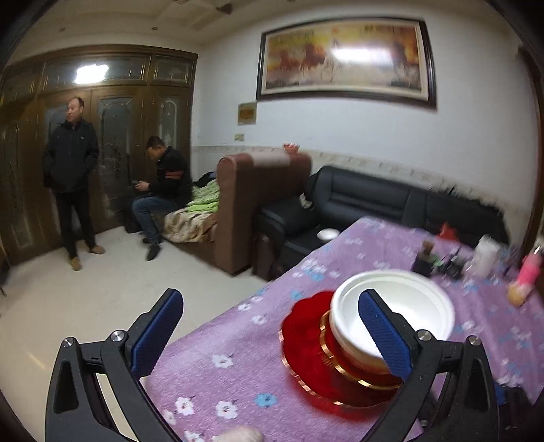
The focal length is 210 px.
When the bowls at x=401, y=306 and pixel x=398, y=239 are compared by camera distance, the farther is pixel x=398, y=239.
Judging by eye, the brown armchair at x=258, y=197 is 1.5 meters from the camera.
The distance from the camera to pixel x=296, y=259 is 1.3 meters.
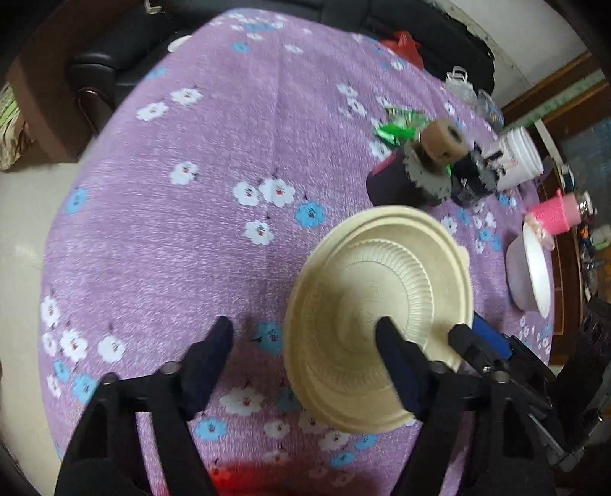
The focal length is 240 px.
When pixel x=247, y=405 and the counter at x=214, y=160 are compared by camera distance, the farther is the counter at x=214, y=160.
Judging by eye, pixel x=403, y=309 is 0.2 meters from the camera.
